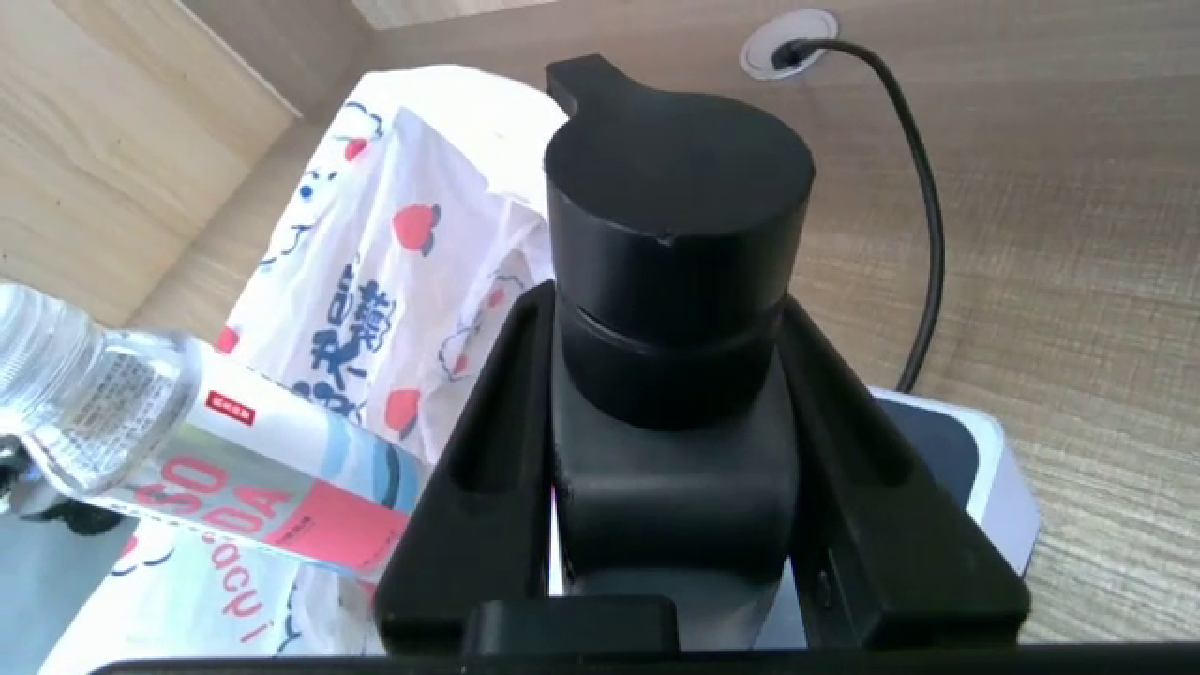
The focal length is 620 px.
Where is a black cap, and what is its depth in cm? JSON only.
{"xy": [681, 169], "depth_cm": 7.1}
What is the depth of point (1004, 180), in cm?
26.4
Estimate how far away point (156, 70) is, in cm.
60.0
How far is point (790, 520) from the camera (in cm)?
8.2
